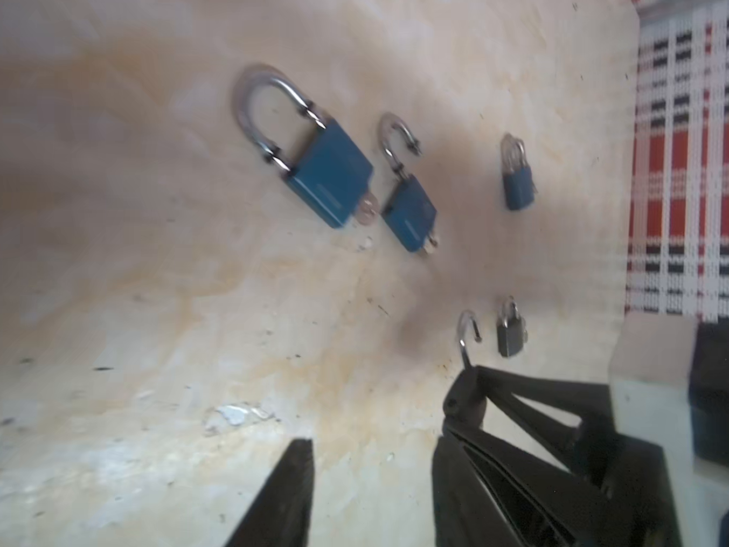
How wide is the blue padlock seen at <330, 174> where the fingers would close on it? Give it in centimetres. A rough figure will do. 4 cm.
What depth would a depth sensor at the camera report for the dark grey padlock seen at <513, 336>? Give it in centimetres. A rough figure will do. 35 cm.
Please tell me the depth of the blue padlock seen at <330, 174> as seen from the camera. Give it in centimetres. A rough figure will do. 20 cm.
